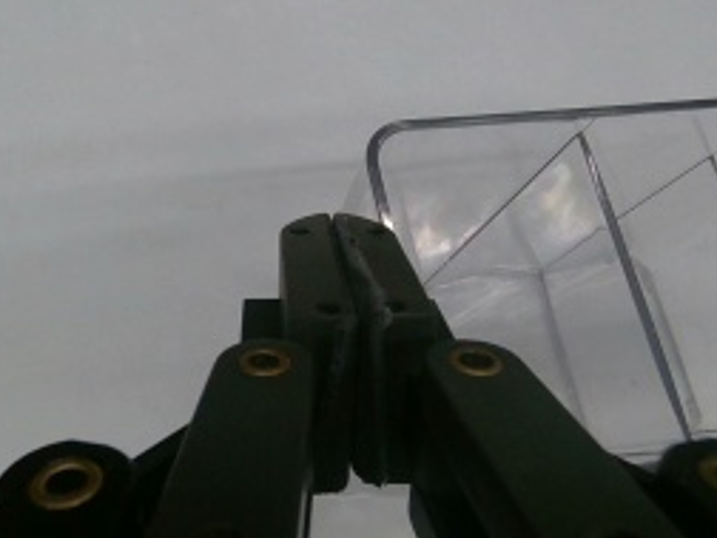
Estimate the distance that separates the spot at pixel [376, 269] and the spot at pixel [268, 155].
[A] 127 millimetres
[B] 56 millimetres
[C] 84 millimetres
A

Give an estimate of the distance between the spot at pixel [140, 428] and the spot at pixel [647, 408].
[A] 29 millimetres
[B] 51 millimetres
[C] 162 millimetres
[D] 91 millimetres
C

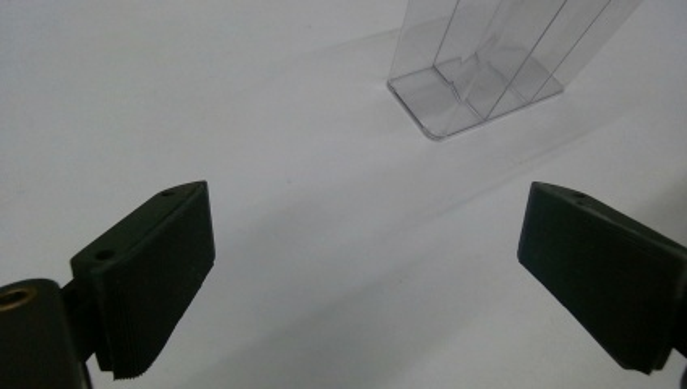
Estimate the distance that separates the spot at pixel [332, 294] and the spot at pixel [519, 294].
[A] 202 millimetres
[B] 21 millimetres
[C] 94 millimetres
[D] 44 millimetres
C

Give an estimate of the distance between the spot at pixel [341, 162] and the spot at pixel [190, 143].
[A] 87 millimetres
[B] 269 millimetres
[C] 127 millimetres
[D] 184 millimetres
A

